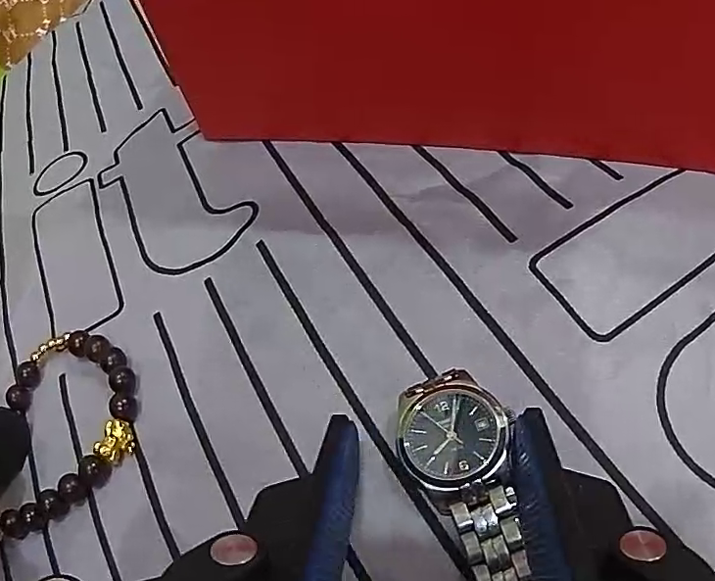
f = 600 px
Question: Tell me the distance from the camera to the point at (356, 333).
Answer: ~14.9 cm.

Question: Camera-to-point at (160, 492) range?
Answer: ~13.8 cm.

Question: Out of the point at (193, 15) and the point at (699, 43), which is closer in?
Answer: The point at (699, 43).

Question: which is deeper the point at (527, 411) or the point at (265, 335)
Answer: The point at (265, 335).

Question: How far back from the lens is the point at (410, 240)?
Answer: ~16.1 cm.

